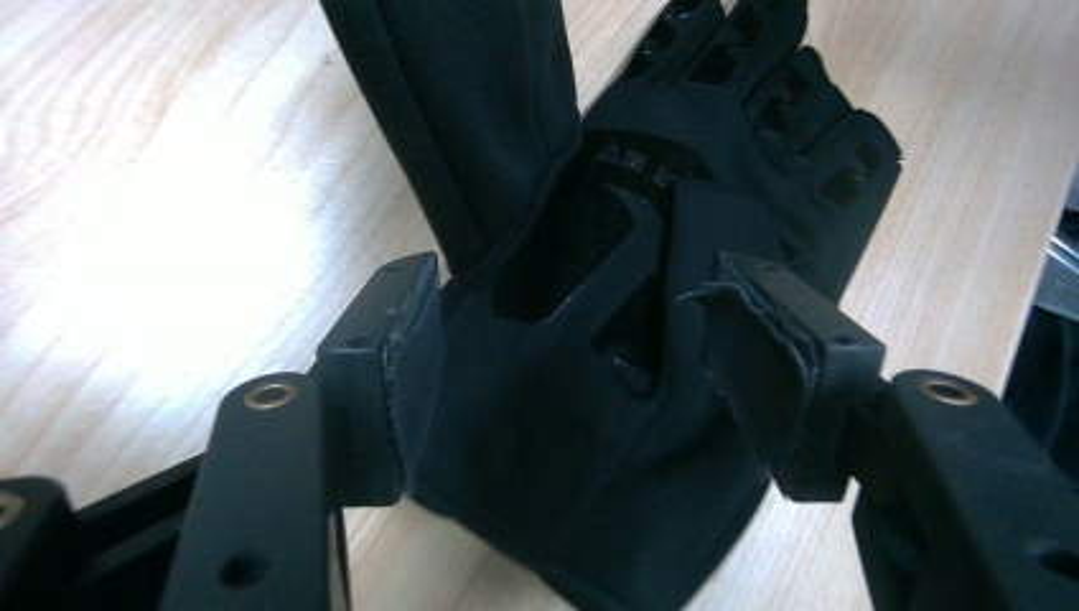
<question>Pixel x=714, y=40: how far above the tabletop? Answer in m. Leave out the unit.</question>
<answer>0.016</answer>
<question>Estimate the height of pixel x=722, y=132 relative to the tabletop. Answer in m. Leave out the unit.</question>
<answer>0.016</answer>
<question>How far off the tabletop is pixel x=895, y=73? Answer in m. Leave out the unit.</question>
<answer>0.000</answer>
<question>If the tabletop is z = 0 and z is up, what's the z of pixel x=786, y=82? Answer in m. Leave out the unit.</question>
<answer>0.015</answer>
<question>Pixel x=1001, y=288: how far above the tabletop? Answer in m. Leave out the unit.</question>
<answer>0.000</answer>
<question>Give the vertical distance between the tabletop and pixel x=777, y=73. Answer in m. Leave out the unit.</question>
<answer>0.016</answer>
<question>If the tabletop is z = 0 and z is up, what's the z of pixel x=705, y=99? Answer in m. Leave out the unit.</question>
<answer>0.017</answer>
